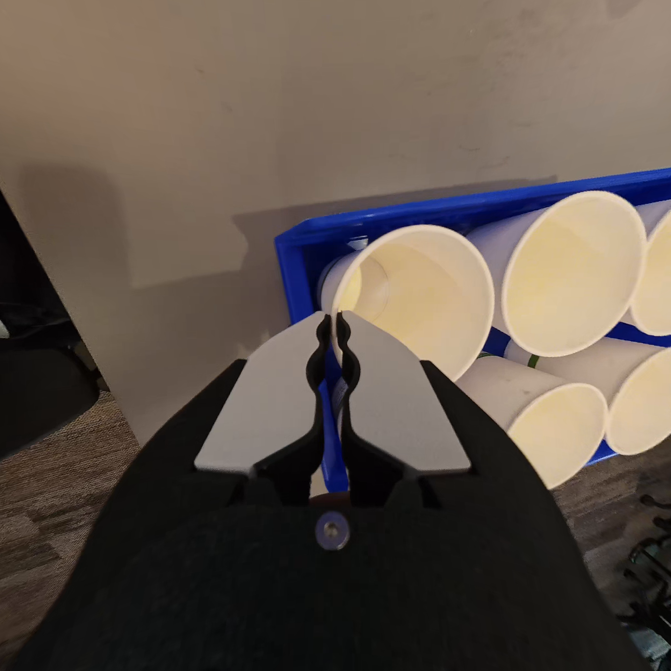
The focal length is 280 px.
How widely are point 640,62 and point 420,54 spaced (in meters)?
0.208

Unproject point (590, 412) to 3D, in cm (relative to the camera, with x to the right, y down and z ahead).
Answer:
(17.5, 5.3, 19.3)

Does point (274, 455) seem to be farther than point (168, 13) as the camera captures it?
No

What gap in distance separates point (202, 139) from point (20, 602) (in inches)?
72.90

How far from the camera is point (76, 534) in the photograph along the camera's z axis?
1.052 metres

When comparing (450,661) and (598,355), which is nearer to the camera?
(450,661)

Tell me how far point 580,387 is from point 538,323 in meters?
0.064

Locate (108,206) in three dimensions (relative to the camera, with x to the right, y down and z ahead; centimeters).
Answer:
(-15.1, -8.6, 18.7)

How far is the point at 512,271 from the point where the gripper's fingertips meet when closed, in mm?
98

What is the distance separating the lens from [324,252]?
219mm

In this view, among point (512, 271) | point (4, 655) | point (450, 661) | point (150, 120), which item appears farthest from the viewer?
point (4, 655)

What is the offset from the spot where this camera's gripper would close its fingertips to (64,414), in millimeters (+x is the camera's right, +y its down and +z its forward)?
(-250, 83, 118)

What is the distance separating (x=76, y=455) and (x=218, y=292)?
1.175 metres

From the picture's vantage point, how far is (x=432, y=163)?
0.229 metres

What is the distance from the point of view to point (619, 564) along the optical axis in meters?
2.169

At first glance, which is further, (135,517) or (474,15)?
(474,15)

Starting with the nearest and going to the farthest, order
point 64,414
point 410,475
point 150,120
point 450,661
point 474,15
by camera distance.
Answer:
point 450,661 → point 410,475 → point 150,120 → point 474,15 → point 64,414

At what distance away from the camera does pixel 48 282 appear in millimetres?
300

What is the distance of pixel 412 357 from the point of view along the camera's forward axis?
0.097 metres

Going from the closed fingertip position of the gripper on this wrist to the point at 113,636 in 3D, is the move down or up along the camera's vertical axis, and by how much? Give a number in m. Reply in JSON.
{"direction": "down", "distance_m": 0.051}

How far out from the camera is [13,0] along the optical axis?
150mm

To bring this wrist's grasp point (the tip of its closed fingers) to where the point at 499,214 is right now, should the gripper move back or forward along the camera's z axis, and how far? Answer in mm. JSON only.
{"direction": "forward", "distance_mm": 37}

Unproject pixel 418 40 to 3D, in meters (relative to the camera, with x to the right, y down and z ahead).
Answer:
(0.059, -0.209, 0.200)

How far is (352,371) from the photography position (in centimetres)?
9.5

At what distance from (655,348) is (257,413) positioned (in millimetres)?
274

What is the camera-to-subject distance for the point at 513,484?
2.37 inches

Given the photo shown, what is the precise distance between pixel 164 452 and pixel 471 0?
32.7 cm
